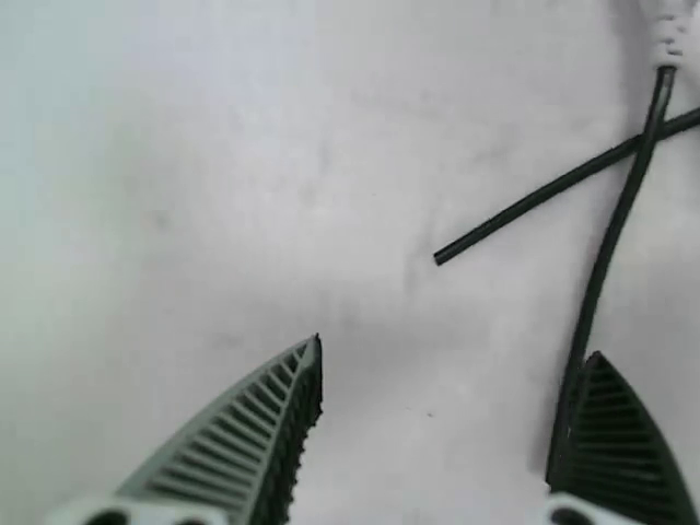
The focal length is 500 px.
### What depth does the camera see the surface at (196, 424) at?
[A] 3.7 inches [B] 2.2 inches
A

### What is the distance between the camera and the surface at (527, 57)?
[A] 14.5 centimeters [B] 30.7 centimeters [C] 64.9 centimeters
A

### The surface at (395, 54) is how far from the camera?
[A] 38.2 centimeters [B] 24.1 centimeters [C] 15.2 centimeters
C

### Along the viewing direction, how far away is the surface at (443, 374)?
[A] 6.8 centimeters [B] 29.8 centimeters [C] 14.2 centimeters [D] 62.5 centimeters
C

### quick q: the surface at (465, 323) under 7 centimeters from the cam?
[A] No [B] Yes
A

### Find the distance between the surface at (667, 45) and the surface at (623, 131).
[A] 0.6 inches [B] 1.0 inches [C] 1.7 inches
B

